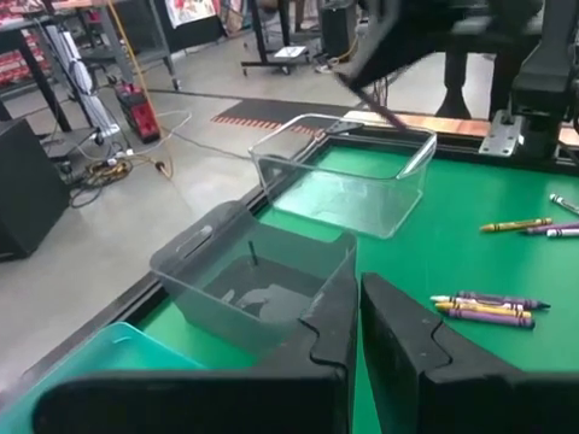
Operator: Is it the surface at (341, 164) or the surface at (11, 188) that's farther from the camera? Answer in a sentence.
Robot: Out of the surface at (341, 164) and the surface at (11, 188), the one further from the camera is the surface at (11, 188).
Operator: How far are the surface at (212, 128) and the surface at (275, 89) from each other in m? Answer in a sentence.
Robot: The distance from the surface at (212, 128) to the surface at (275, 89) is 0.92 m.
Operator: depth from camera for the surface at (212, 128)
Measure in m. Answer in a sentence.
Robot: The camera is separated from the surface at (212, 128) by 3.35 m.
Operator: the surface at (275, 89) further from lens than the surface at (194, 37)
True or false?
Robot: false
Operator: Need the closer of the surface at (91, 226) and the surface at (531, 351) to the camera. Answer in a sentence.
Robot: Looking at the surface at (91, 226) and the surface at (531, 351), what sits nearer the lens is the surface at (531, 351).
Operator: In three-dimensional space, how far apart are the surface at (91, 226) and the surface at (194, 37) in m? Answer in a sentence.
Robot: The actual distance between the surface at (91, 226) and the surface at (194, 37) is close to 4.00 m.
